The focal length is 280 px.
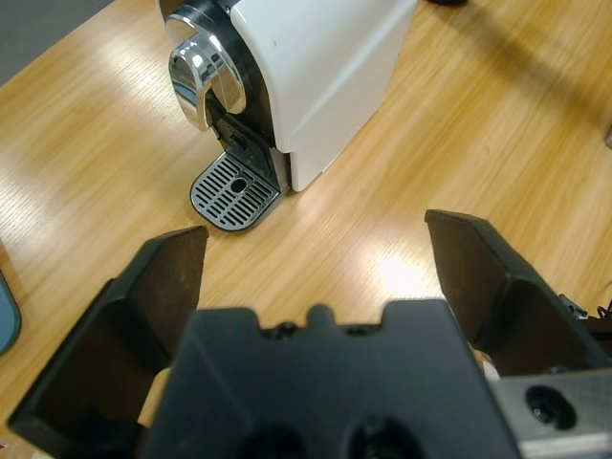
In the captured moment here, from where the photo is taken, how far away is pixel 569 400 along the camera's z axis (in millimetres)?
47

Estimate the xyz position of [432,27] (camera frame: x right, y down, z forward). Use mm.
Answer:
(187, -344, 438)

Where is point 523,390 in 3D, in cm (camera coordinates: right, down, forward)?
(3.6, 2.5, 4.8)

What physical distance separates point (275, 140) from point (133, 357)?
186 millimetres

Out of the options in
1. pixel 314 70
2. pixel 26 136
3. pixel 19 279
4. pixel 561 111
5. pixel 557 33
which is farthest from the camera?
pixel 557 33

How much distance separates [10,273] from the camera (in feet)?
1.011

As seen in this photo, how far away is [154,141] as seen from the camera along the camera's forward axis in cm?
35.9

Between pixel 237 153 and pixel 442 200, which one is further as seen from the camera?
pixel 442 200

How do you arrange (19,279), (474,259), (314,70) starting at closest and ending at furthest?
(474,259) < (314,70) < (19,279)

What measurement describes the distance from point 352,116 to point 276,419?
12.87 inches

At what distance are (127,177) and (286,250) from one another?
0.214 meters

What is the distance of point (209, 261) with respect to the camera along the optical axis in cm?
32.6

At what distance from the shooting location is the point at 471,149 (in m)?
0.385

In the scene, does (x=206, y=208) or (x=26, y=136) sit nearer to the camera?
(x=206, y=208)

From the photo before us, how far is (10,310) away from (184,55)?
328 millimetres

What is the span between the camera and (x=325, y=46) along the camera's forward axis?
7.50 inches

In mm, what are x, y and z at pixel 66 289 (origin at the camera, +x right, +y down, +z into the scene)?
(-270, 45, 308)

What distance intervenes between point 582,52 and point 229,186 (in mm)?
614

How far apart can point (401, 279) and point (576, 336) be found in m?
0.277

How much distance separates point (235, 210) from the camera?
1.039 feet

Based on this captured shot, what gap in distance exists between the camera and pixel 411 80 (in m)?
0.408

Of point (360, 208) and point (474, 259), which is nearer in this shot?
point (474, 259)

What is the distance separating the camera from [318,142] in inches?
11.35
